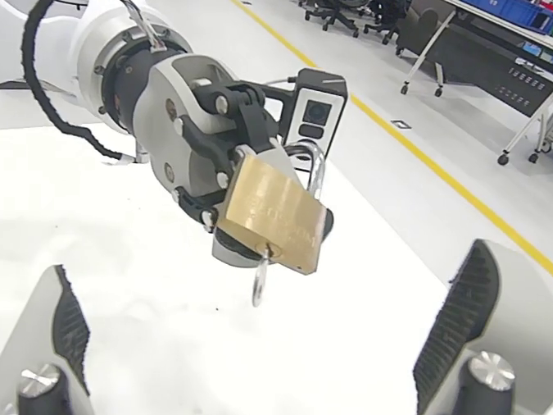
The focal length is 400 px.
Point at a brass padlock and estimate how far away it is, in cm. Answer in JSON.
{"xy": [266, 209], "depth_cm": 15.3}
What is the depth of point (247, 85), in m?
0.183
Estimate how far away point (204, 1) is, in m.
4.172
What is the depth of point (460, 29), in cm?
304.5
